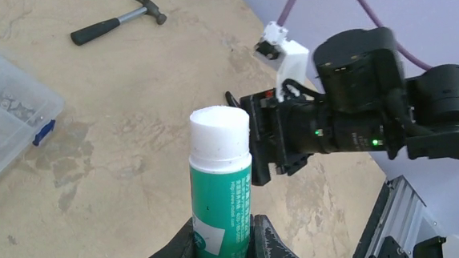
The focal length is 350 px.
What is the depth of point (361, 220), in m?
0.685
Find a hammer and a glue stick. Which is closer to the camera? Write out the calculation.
Hammer: pixel (92, 32), depth ≈ 47.9 cm
Glue stick: pixel (219, 122), depth ≈ 9.5 cm
Compare the depths: 9.5 < 47.9
Closer to the camera: glue stick
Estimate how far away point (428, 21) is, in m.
0.637
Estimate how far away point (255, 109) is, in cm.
36.1
